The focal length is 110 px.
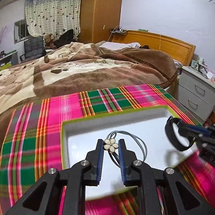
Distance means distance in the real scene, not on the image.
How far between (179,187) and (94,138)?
0.187 meters

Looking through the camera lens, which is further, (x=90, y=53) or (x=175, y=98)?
(x=90, y=53)

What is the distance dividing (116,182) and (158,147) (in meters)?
0.119

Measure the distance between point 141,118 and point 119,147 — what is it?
0.583ft

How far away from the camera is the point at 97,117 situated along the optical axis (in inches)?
9.04

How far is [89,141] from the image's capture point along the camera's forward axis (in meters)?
0.209

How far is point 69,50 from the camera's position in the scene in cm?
107.7

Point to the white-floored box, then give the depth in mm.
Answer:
[81, 140], 208 mm

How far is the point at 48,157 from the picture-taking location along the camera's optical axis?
0.557 feet

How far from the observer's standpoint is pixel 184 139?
21.4 centimetres

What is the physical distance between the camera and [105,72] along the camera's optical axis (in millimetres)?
662

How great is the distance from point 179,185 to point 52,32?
104.62 inches

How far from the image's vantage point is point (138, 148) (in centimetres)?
19.9

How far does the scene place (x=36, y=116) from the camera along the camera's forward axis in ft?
0.837

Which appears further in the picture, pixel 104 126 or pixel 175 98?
pixel 175 98

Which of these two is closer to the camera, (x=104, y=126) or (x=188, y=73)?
(x=104, y=126)

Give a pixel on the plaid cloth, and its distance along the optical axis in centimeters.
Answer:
[31, 132], 21.1 centimeters

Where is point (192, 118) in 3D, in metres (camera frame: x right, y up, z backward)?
(0.298, -0.031, -0.285)

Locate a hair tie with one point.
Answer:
(143, 143)

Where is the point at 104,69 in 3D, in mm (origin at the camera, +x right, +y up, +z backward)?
(-23, 263, -702)
